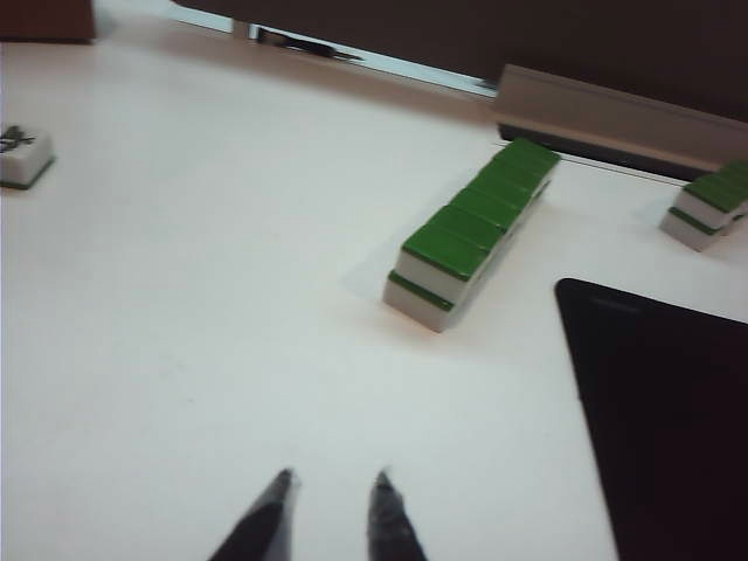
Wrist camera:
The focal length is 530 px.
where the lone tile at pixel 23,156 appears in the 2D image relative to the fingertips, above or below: above
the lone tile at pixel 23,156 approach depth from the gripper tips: 252 millimetres
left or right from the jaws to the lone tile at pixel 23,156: left
